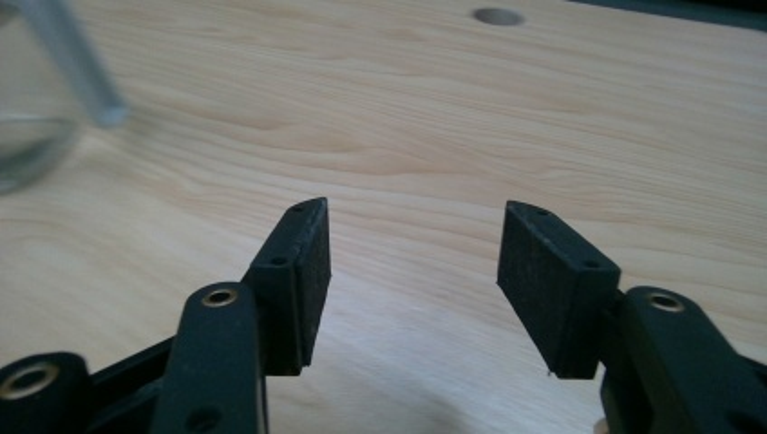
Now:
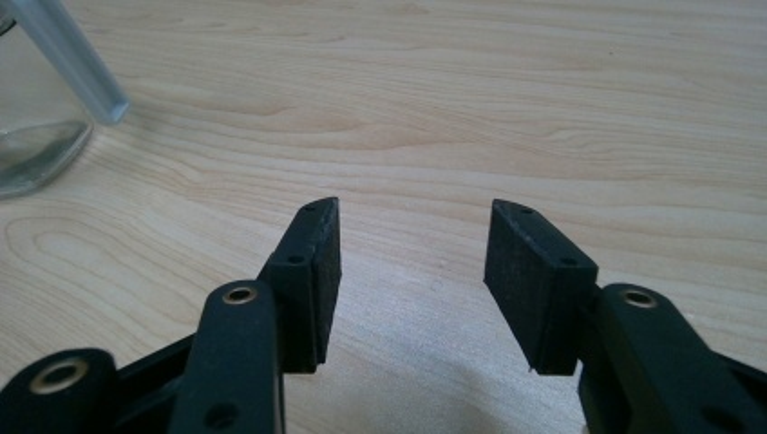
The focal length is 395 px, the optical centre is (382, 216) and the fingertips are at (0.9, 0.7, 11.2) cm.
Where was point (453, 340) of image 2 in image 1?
[455, 371]
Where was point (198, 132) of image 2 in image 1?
[194, 141]
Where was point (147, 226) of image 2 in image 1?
[142, 237]
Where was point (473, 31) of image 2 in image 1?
[467, 64]
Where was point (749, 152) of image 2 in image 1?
[717, 204]
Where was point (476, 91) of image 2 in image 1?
[472, 124]
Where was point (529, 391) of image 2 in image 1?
[530, 424]
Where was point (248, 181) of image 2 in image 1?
[248, 197]
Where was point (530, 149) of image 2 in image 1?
[524, 185]
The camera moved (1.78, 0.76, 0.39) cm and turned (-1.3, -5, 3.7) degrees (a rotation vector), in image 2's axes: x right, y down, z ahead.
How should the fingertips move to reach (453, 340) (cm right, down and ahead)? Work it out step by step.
In image 1: (455, 371)
Lens distortion: small
Corrected for the turn = (455, 371) rotated by (1.3, 5, -3.7) degrees = (500, 358)
Disparity in x = 500 - 453 = 47 px
Pixels from centre = 500 - 382 = 118 px
Depth = (focal length * move right - pixels from centre * move ahead) / disparity = (395 * 1.78 - 118 * 0.39) / 47 = (703.1 - 46.02) / 47 = 657.08 / 47 = 14.0 cm
Right of the camera = (x - centre x) * depth / focal length = (453 - 382) * 14.0 / 395 = 2.5 cm
Down from the camera = (y - centre y) * depth / focal length = (340 - 216) * 14.0 / 395 = 4.4 cm
From the fingertips = (right, down, depth) - fingertips = (2.5, 4.4, 14.0) - (0.9, 0.7, 11.2) = (1.6, 3.7, 2.8) cm
Between the fingers? no
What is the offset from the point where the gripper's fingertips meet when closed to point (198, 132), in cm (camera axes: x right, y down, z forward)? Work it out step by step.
In image 1: (194, 141)
Lens distortion: small
Corrected for the turn = (194, 141) rotated by (1.3, 5, -3.7) degrees = (229, 145)
Disparity in x = 229 - 198 = 31 px
Pixels from centre = 229 - 382 = -153 px
Depth = (focal length * move right - pixels from centre * move ahead) / disparity = (395 * 1.78 - (-153) * 0.39) / 31 = (703.1 - (-59.67)) / 31 = 762.77 / 31 = 24.6 cm
Right of the camera ~ -11.6 cm
Down from the camera ~ -5.3 cm
From the fingertips = (right, down, depth) - fingertips = (-11.6, -5.3, 24.6) - (0.9, 0.7, 11.2) = (-12.5, -6.0, 13.4) cm
Between the fingers? no
